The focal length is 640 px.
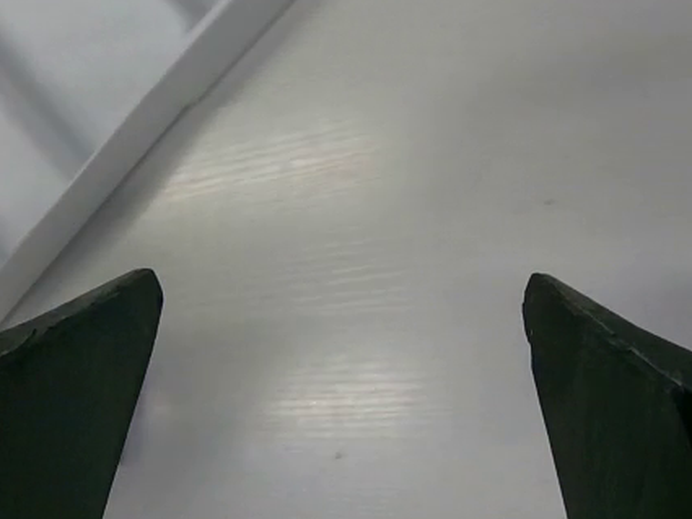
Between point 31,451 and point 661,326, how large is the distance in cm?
26.0

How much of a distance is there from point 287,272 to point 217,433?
95 millimetres

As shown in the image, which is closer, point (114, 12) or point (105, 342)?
point (105, 342)

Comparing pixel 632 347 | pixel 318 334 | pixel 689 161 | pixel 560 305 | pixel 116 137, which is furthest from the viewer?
pixel 318 334

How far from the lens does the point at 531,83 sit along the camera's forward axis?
28.6 cm

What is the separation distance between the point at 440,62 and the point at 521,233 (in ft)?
0.29

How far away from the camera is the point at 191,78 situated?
11.58 inches

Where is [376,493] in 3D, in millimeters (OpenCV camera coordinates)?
(15, 115, 324)

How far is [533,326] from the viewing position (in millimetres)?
142

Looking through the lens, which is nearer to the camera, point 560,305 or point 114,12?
point 560,305

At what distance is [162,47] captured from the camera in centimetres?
33.3

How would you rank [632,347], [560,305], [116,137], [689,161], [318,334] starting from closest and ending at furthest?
[632,347] → [560,305] → [689,161] → [116,137] → [318,334]

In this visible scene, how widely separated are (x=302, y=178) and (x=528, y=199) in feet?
0.36

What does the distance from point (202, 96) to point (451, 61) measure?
0.13 m

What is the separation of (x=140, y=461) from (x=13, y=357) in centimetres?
28.9

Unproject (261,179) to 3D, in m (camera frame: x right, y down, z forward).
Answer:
(-0.043, -0.041, 0.328)

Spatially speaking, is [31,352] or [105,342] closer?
[31,352]

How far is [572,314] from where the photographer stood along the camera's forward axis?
11.5 cm

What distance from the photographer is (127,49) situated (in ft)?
1.11

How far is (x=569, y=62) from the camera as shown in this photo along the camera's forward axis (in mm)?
281

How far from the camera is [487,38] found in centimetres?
29.0

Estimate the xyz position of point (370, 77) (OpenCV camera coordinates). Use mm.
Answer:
(12, -89, 307)

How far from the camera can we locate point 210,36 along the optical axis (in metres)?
0.28
